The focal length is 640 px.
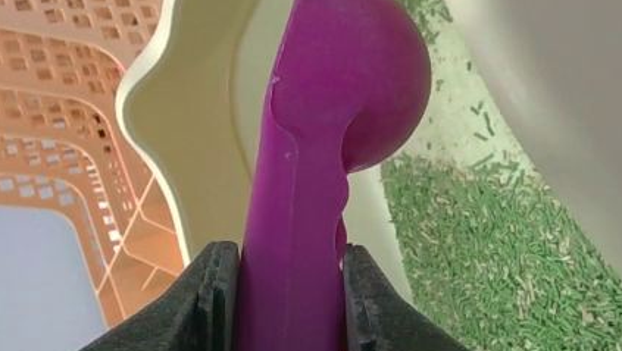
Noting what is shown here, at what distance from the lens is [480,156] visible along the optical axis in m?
0.347

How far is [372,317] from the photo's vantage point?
97mm

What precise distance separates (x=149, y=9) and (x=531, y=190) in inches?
15.47

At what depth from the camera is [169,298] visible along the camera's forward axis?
108 millimetres

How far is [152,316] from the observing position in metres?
0.099

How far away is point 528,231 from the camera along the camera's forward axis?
0.326 meters

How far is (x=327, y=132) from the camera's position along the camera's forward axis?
0.160 meters

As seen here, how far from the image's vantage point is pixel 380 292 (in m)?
0.109

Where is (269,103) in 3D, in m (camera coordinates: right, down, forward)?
(-0.010, -0.018, 0.165)

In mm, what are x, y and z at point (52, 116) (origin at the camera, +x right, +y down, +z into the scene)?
(-268, -61, 663)

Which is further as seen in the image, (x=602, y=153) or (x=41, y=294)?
(x=41, y=294)

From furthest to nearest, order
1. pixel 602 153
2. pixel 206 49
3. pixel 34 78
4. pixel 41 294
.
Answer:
pixel 41 294, pixel 34 78, pixel 206 49, pixel 602 153

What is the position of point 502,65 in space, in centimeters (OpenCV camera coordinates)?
(4.5, -2.6, 15.0)

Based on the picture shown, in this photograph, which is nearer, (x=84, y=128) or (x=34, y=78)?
(x=34, y=78)

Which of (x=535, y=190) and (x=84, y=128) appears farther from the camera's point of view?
(x=84, y=128)

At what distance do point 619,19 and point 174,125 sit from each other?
0.246 meters

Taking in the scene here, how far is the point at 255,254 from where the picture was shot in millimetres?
133

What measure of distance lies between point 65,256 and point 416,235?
841mm

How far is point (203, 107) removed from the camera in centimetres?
37.3

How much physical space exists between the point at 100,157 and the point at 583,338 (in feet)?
1.671

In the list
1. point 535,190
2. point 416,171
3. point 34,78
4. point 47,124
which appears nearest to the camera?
point 535,190

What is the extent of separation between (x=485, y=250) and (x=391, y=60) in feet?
0.658

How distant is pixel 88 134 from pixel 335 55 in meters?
0.549
